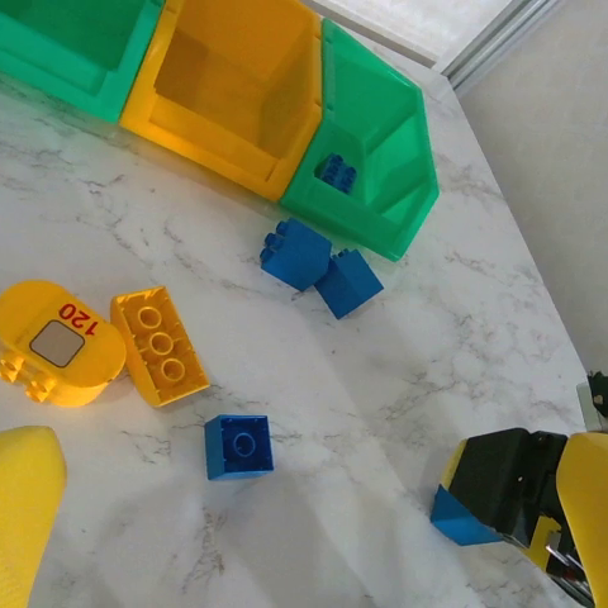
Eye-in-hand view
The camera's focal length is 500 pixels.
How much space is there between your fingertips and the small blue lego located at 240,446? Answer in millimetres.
191 millimetres
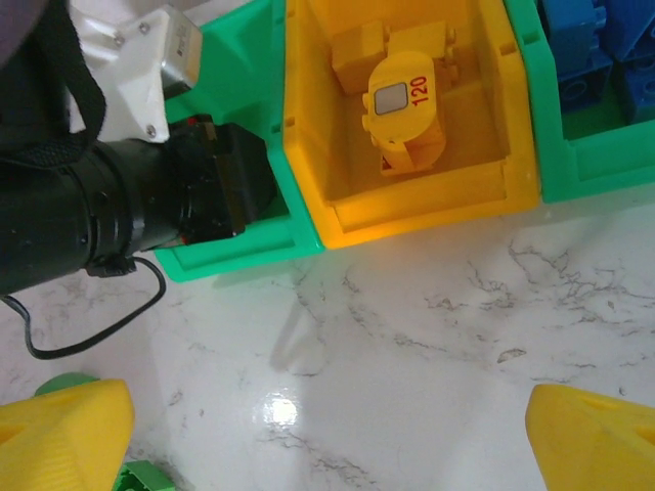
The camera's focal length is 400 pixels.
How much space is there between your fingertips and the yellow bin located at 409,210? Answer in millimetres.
149 millimetres
